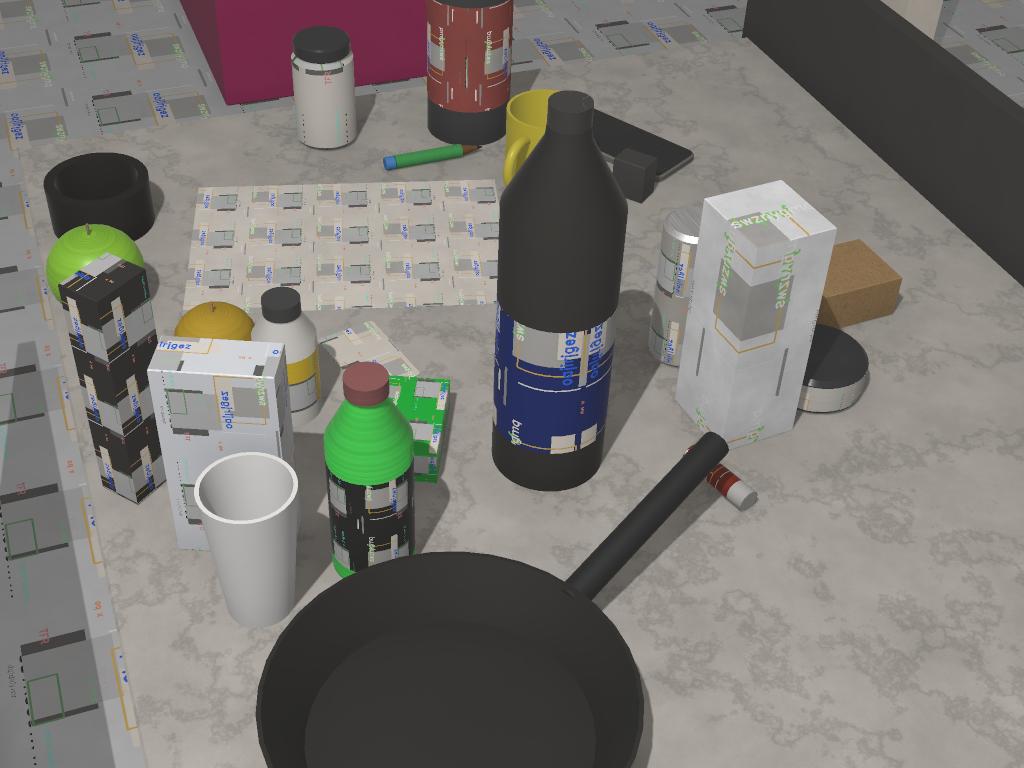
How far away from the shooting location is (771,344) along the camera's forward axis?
40.72 inches

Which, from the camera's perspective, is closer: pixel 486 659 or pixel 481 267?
pixel 486 659

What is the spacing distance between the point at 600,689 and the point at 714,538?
0.592 ft

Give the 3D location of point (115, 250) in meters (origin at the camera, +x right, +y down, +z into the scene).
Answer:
(-0.336, -0.113, 1.157)

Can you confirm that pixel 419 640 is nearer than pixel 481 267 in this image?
Yes

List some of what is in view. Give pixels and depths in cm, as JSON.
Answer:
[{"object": "card", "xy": [367, 349], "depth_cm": 117.4}, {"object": "marker", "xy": [427, 156], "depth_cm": 140.2}]

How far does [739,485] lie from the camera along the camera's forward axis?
3.399ft

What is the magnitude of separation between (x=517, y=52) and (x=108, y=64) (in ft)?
3.401

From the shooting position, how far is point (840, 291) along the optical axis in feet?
3.912

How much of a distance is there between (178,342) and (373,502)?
16.7 centimetres

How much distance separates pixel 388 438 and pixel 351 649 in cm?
14.8

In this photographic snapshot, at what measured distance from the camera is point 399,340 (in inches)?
46.69

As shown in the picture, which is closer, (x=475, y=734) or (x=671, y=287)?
(x=475, y=734)

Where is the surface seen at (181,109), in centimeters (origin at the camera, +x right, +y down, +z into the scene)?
(-79.1, -65.7, 326.4)

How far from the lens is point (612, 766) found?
83.2 cm

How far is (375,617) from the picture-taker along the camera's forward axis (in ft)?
3.046

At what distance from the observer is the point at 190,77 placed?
3387 mm

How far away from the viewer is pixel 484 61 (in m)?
1.381
